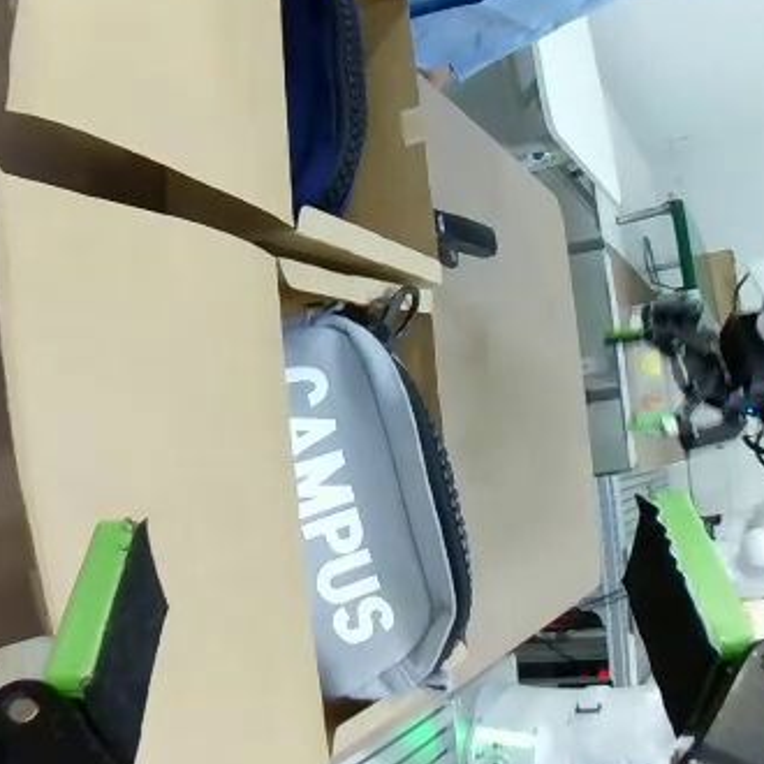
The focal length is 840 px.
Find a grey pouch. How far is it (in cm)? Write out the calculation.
Pixel: (366, 510)
Edges: (355, 316), (404, 692)
Apparent size = √((404 - 355)² + (692 - 316)²) = 379 px
Actual size ≈ 18.9 cm
Depth = focal length · actual size / apparent size = 840 · 18.9 / 379 = 41.9 cm
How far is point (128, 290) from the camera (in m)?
0.27
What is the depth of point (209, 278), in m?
0.33
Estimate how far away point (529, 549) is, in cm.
90.6
